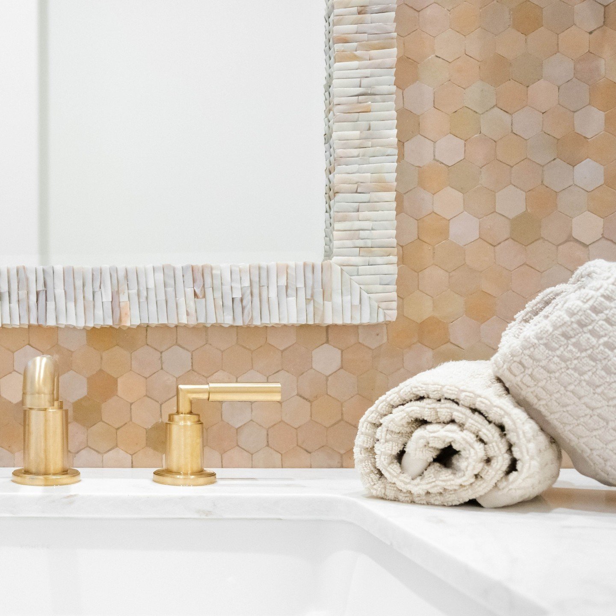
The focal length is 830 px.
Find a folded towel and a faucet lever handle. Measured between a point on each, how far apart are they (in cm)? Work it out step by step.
Folded towel: at (453, 442), depth ≈ 57.8 cm
Faucet lever handle: at (226, 393), depth ≈ 69.1 cm
Gap in the image plane ≈ 17.1 cm
Depth gap = 69.1 - 57.8 = 11.3 cm
Total distance = sqrt(gap in the image plane^2 + depth gap^2) = sqrt(17.1^2 + 11.3^2) = 20.5 cm
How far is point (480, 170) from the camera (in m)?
0.77
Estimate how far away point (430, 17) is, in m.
0.77
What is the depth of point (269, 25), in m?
0.77
